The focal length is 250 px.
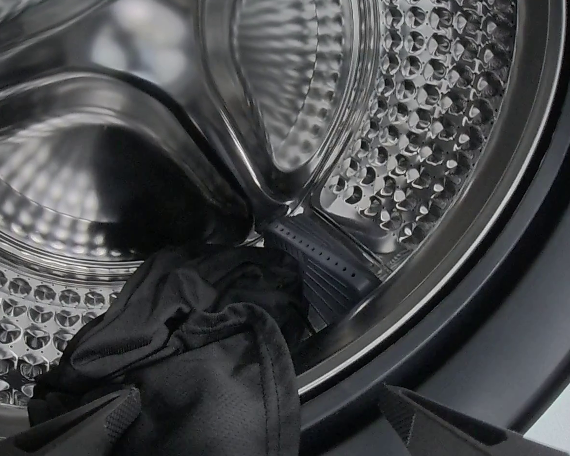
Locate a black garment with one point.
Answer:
(195, 386)

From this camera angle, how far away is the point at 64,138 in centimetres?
16.2

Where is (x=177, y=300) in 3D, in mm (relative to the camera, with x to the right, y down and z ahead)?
(-62, 41, 133)

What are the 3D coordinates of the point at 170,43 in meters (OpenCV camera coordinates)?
(-0.081, -0.143, 0.158)

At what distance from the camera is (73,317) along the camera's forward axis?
16.9 cm

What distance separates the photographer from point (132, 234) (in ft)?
0.786

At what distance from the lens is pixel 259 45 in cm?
20.6

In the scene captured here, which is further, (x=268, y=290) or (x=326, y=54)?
(x=326, y=54)

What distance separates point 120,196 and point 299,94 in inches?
8.53

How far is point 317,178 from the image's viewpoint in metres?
0.325

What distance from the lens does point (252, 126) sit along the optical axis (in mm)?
243

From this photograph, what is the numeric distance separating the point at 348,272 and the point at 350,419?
121mm

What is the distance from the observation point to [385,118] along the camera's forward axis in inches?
10.37

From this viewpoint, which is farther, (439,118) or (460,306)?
(439,118)

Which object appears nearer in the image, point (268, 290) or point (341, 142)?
point (268, 290)

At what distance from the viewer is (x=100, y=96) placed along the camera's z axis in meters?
0.158

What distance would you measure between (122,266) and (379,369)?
10.41 inches

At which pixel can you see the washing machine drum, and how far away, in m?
(81, 184), 0.189 m

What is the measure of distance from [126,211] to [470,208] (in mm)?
280
